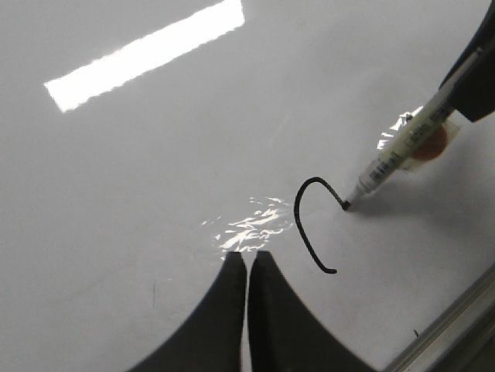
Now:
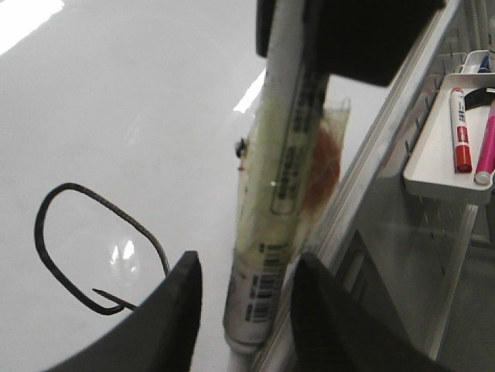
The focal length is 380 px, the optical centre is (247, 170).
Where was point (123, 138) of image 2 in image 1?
[357, 157]
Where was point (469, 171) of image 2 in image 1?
out of view
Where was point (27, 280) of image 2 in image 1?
[284, 231]
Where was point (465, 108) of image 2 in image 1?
out of view
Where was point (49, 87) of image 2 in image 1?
[320, 111]
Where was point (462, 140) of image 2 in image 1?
out of view
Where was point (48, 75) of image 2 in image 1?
[321, 102]
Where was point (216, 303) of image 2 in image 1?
[395, 298]
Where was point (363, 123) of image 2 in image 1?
out of view
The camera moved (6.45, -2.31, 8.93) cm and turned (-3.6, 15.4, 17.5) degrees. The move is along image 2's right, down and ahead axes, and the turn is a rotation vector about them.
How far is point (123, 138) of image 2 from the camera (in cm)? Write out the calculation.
In image 1: (357, 157)
Lens distortion: small
With the camera's turn undone = (357, 157) rotated by (3.6, -15.4, -17.5) degrees = (242, 118)
Parallax in x = 242 - 123 = 119 px
Pixels from centre = 242 - 247 = -5 px
Depth = (focal length * move right - pixels from centre * move ahead) / parallax = (380 * 6.45 - (-5) * 8.93) / 119 = (2451 - (-44.65)) / 119 = 2495.65 / 119 = 21.0 cm
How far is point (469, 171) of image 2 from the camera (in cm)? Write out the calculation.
In image 1: out of view, so can't triangulate
Estimated depth ≈ 41.9 cm
